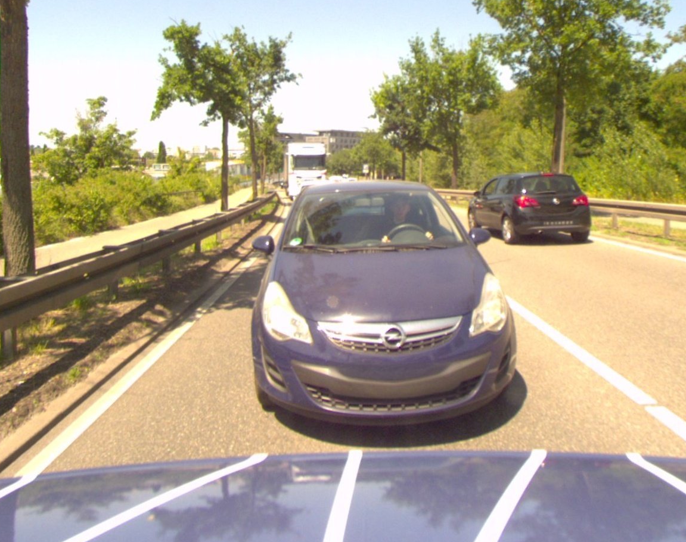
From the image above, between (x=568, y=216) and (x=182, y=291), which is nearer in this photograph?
(x=182, y=291)

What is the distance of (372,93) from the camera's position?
39852mm

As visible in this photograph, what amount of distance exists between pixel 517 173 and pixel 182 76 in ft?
96.6

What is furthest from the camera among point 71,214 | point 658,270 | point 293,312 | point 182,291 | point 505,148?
point 505,148

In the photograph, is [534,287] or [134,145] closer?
[534,287]

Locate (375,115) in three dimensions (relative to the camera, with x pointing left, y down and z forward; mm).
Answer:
(-2543, -12018, 40334)

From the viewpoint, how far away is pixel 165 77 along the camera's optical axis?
16.6 metres

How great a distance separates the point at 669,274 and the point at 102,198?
1491cm

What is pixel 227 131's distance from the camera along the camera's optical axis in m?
16.8

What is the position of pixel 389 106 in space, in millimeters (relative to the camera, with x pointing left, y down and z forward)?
(-3513, -12536, 39601)

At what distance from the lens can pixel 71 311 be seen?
481 centimetres

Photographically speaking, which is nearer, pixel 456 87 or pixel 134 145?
pixel 134 145

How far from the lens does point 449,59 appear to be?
26091 mm

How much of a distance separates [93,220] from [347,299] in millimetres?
12779

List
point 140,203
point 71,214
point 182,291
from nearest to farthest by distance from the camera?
point 182,291, point 71,214, point 140,203

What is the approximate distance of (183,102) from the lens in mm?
15334

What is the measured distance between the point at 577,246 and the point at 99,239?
37.3 ft

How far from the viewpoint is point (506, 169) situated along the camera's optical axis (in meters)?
39.4

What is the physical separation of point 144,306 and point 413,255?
12.8 ft

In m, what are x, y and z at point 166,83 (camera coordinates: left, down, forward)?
(5.24, -5.56, 15.53)

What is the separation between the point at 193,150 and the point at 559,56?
34.6 m

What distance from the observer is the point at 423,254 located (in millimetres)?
4504

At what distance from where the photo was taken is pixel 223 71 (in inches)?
643
